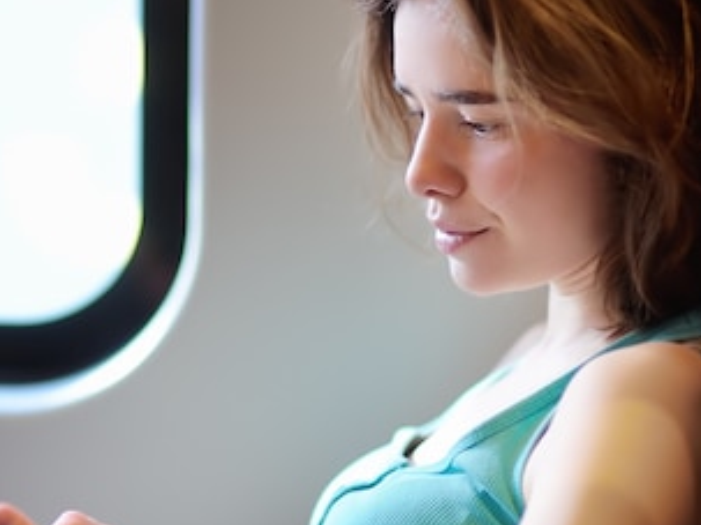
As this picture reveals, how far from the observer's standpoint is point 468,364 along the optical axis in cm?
154

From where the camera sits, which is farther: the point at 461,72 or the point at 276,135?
the point at 276,135

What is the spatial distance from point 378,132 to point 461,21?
0.84ft

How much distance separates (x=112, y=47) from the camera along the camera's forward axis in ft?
5.44

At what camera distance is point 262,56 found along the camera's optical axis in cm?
152

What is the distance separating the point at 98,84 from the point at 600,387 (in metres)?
0.89

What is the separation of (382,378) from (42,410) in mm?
360

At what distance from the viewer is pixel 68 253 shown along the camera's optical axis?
5.48 ft

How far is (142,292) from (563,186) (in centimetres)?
67

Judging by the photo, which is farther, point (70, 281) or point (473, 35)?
point (70, 281)

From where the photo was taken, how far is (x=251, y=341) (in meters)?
1.53

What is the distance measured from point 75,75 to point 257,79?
28cm

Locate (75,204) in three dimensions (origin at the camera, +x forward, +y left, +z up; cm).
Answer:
(166, 32, 7)

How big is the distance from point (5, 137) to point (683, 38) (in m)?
0.95

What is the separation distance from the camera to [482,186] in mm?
1072

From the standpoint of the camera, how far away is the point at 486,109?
106 cm

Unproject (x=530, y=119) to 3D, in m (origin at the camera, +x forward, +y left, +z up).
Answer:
(1.03, -0.12, 0.10)

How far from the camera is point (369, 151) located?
1.53m

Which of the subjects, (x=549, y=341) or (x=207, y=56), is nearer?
(x=549, y=341)

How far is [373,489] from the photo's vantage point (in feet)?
3.53

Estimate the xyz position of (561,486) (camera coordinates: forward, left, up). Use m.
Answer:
(0.87, -0.12, -0.13)
